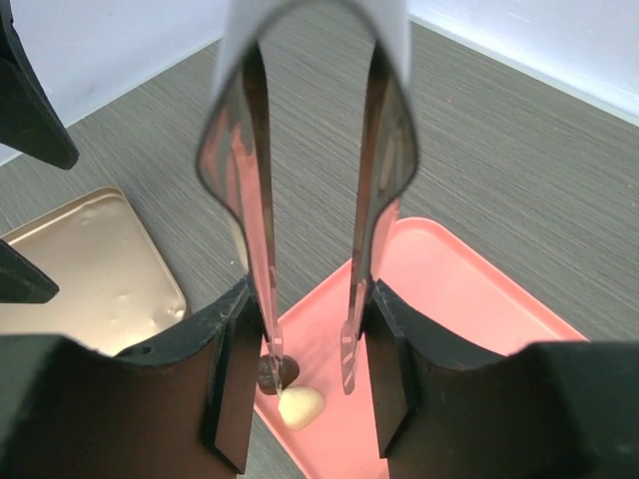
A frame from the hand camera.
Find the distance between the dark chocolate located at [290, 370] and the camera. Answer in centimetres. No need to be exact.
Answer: Around 30 centimetres.
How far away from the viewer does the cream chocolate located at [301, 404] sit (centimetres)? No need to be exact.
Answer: The camera is 28 centimetres from the cream chocolate located at [301, 404].
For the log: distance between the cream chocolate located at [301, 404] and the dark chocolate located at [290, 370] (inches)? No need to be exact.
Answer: Roughly 1 inch.
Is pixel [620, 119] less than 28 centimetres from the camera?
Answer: nope
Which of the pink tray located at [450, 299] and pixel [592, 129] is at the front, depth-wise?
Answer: the pink tray located at [450, 299]
